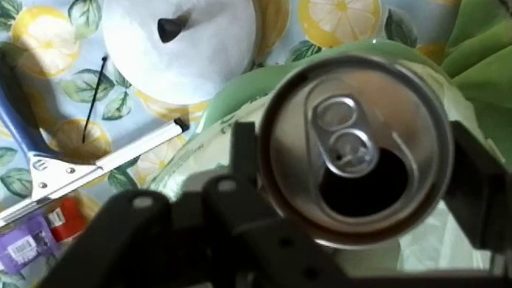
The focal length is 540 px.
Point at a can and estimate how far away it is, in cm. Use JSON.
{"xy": [353, 130], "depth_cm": 14.4}
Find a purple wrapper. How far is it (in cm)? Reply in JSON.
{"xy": [27, 244], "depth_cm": 57.1}
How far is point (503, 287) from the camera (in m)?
0.093
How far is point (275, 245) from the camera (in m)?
0.095
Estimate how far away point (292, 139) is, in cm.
14.9
